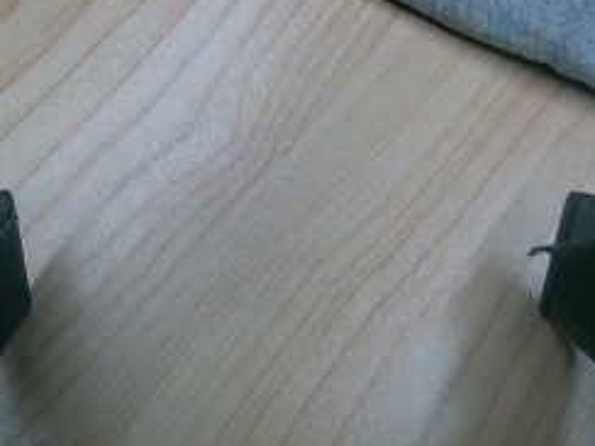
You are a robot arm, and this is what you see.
depth to the spot at (242, 76): 12 cm
depth of the spot at (313, 186): 11 cm
the spot at (337, 196) depth estimate: 11 cm
the spot at (108, 386) distance to camera: 9 cm
depth of the spot at (325, 281): 10 cm
